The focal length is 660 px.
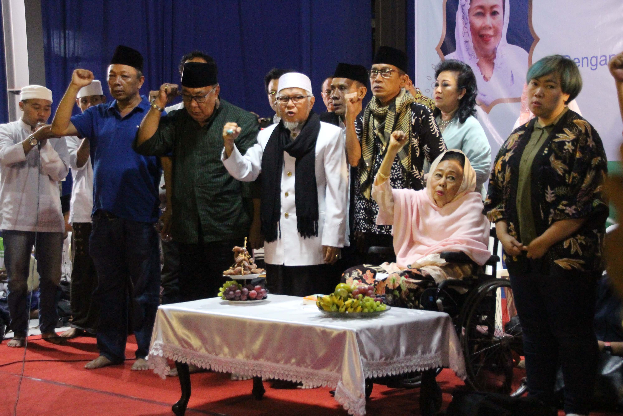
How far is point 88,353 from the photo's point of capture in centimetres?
429

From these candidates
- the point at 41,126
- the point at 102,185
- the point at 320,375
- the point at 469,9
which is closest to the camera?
the point at 320,375

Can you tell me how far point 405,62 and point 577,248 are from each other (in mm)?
1554

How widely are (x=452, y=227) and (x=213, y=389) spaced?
1.46 metres

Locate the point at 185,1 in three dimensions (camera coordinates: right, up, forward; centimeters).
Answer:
(-116, 190, 612)

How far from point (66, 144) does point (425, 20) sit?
9.04 feet

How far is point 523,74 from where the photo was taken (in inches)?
182

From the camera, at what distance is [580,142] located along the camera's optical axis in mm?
2516

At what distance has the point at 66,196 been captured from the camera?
502 centimetres

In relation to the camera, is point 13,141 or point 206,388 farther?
point 206,388

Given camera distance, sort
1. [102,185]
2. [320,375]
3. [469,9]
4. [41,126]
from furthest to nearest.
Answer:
[469,9]
[102,185]
[41,126]
[320,375]

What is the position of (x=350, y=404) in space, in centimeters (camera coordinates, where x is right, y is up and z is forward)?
(13, -67, 226)

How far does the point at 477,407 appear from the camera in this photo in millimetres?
2375

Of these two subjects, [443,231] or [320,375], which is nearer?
[320,375]

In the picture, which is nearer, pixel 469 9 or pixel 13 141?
pixel 13 141

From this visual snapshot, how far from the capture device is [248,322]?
2617mm

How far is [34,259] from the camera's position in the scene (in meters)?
2.95

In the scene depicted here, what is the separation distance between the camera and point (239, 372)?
8.65 ft

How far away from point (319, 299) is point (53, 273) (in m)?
2.24

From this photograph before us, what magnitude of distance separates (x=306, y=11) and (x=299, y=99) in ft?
9.11

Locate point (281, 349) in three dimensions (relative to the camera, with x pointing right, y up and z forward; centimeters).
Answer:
(-11, -54, 252)

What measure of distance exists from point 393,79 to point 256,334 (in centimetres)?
167

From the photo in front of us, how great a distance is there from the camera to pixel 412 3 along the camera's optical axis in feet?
18.7
